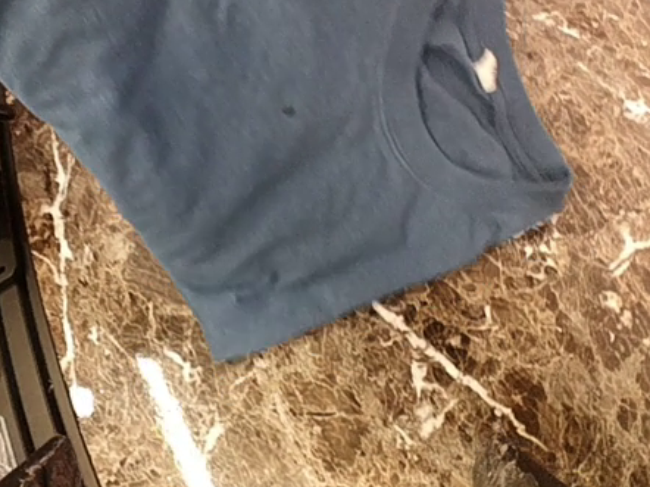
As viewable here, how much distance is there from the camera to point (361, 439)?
267mm

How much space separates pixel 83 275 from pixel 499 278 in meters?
0.280

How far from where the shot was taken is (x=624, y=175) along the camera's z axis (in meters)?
0.311

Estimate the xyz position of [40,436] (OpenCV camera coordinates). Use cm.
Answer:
(-18.6, 13.3, 28.2)

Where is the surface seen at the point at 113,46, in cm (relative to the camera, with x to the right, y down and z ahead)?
(-7.6, -7.1, 16.1)

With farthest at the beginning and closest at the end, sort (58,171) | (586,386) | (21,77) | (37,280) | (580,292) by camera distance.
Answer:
(58,171)
(37,280)
(580,292)
(586,386)
(21,77)

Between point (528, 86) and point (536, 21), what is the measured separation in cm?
7.9

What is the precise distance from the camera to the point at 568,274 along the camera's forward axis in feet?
0.951

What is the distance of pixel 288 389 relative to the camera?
28.4 centimetres

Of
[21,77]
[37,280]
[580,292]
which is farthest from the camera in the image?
[37,280]

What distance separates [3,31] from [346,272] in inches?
8.20

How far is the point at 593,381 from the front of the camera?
0.857 feet

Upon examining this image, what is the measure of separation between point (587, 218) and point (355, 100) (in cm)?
18.9

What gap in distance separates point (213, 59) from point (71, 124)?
0.203ft

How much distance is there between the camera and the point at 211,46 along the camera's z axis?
0.597 feet

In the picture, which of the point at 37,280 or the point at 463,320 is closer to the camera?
the point at 463,320

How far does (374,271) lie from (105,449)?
7.83 inches

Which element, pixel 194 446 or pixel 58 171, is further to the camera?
pixel 58 171

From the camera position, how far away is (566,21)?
1.231ft

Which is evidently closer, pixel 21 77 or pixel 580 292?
pixel 21 77

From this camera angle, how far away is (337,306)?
287mm

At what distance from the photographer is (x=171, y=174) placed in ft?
0.666

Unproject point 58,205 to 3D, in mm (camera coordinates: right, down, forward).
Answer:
(-210, -29, 358)
